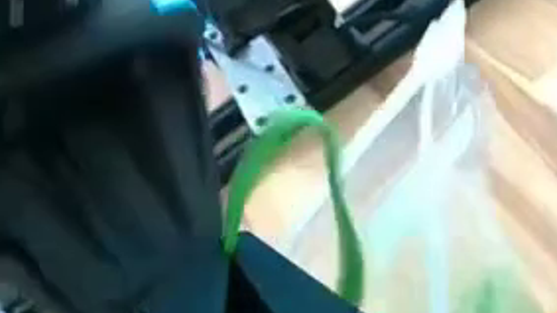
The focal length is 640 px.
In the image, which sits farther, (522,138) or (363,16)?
(363,16)

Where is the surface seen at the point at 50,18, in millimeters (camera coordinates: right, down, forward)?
(-37, -22, 98)

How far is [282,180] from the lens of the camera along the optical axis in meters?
0.518

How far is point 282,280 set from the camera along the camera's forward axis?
8.5 cm

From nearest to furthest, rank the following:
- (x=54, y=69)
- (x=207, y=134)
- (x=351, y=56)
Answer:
(x=54, y=69)
(x=207, y=134)
(x=351, y=56)

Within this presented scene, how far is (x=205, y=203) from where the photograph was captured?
0.116m

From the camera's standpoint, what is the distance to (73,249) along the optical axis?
102mm

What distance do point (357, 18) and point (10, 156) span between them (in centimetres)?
47.9

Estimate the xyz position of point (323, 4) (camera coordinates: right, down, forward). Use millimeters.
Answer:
(32, -116, 503)

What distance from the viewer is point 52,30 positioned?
98mm

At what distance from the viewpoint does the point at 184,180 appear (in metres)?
0.115

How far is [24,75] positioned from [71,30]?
0.012m

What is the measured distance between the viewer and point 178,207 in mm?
114

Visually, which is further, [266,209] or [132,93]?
[266,209]

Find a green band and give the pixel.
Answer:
(294, 180)

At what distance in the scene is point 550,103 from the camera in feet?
1.430

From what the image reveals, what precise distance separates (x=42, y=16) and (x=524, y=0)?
0.464 metres
